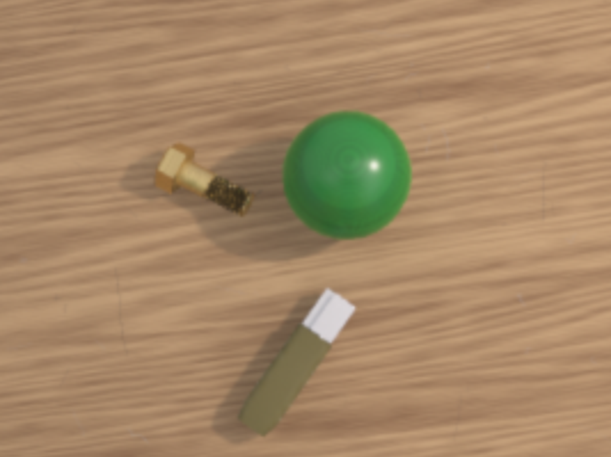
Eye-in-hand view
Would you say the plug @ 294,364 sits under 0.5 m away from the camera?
Yes
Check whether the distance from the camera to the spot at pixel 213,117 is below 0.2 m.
No
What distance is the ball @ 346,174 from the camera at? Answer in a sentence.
It's about 0.257 m away.
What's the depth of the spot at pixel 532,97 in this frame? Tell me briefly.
Depth: 0.305 m.
